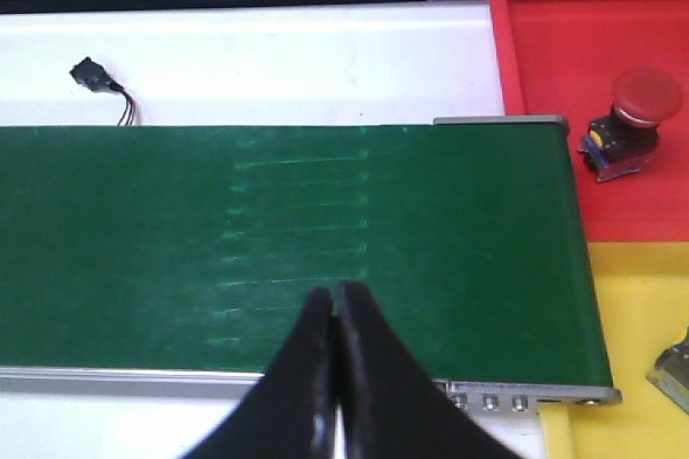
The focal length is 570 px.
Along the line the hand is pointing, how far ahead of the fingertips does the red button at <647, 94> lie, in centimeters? About 22.1cm.
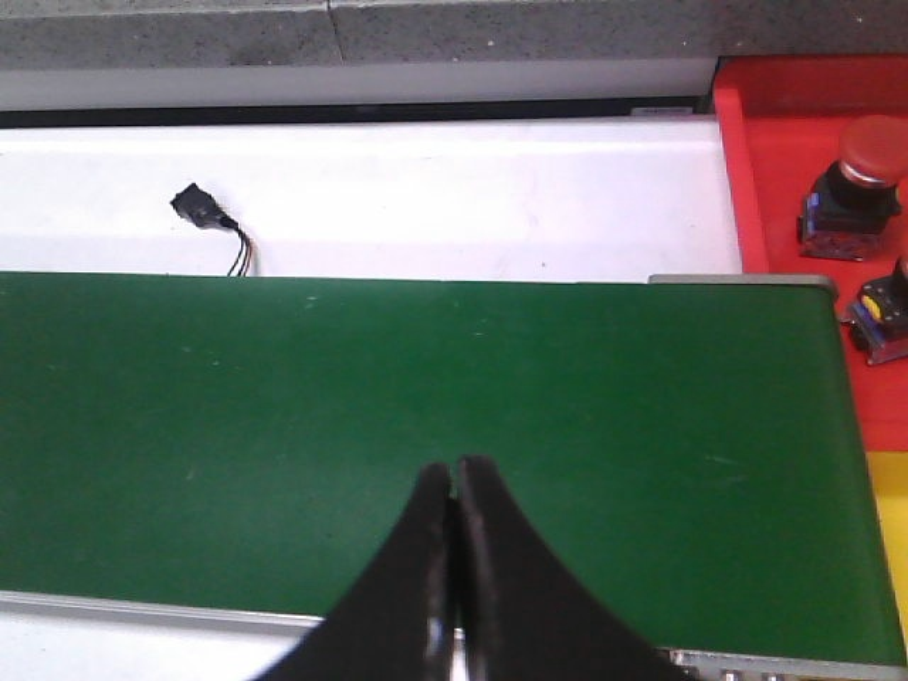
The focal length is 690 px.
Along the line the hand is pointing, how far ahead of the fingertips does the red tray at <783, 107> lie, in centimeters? About 33.8cm.
